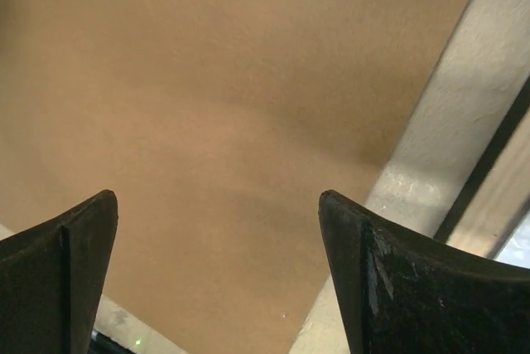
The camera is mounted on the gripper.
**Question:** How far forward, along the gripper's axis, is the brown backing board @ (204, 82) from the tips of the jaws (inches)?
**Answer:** Estimated 2.9 in.

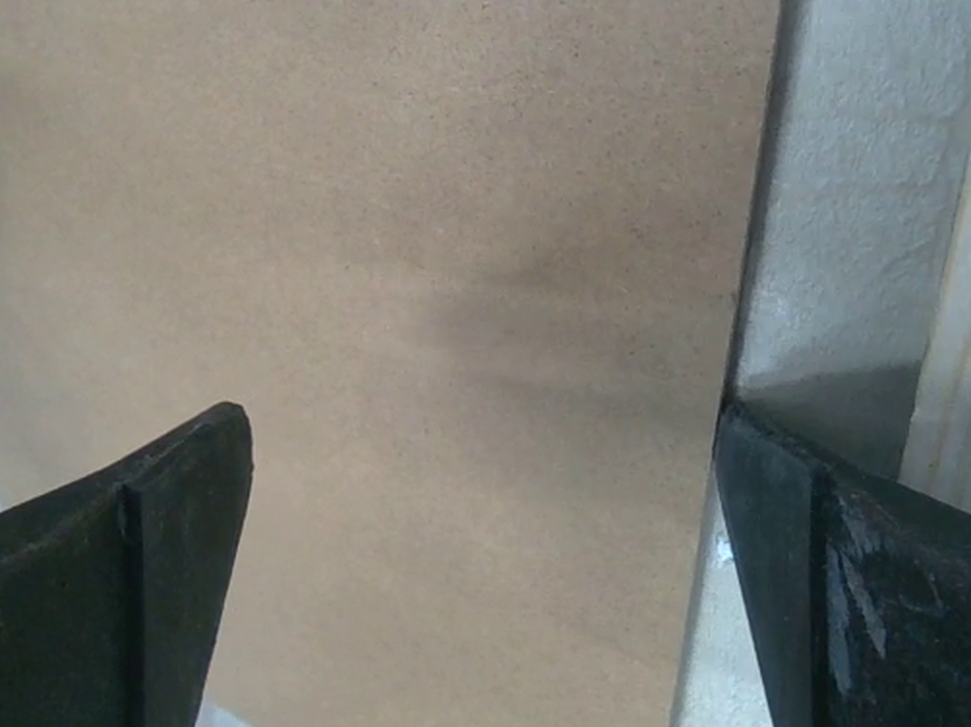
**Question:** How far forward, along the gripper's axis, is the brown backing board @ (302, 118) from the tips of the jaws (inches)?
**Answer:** Estimated 2.3 in.

